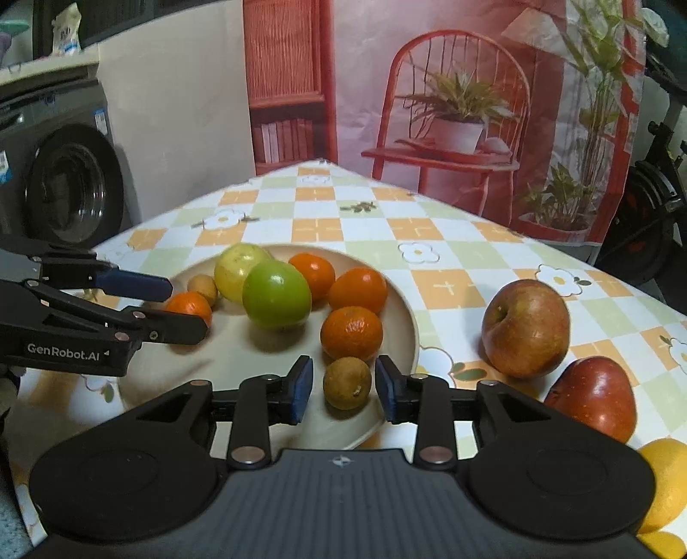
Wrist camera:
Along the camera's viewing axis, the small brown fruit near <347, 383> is 16.0 cm out.
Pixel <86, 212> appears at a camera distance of 86.7 cm.
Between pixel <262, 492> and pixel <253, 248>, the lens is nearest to pixel <262, 492>.
